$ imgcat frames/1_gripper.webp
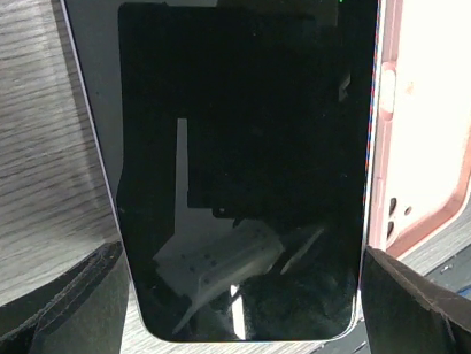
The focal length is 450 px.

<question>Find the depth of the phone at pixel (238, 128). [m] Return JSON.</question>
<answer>{"answer_m": 0.122}</answer>
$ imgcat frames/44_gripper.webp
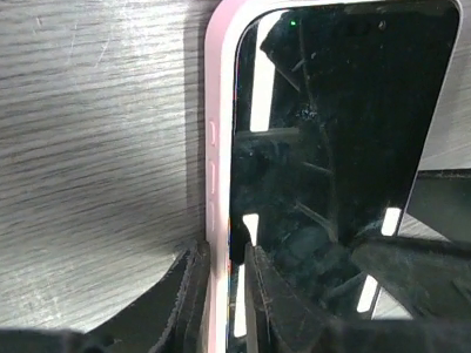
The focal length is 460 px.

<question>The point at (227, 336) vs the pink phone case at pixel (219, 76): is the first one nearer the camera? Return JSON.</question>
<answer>{"answer": false}</answer>
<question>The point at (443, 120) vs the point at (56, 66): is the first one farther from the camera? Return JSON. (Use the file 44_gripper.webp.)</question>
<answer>{"answer": true}</answer>
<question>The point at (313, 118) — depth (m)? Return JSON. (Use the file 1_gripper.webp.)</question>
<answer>{"answer_m": 0.121}</answer>
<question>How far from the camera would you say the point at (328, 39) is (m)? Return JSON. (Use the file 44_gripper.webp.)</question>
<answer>{"answer_m": 0.123}</answer>
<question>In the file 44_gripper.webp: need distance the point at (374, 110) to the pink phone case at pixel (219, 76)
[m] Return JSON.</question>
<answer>{"answer_m": 0.055}</answer>
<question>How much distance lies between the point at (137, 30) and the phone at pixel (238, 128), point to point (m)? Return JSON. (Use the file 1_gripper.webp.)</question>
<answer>{"answer_m": 0.035}</answer>
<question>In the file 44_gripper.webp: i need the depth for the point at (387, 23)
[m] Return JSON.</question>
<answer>{"answer_m": 0.129}</answer>
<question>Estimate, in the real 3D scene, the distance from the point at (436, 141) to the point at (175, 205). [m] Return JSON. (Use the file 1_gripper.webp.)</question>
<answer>{"answer_m": 0.170}</answer>
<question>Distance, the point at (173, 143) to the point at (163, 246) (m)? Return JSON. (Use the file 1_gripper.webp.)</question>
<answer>{"answer_m": 0.035}</answer>
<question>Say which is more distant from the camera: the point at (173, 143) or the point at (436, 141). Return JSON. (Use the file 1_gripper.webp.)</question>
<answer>{"answer": "point at (436, 141)"}</answer>
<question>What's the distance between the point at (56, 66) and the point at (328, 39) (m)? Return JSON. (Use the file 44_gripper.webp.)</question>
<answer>{"answer_m": 0.068}</answer>
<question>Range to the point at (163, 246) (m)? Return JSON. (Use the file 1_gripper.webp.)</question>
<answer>{"answer_m": 0.139}</answer>
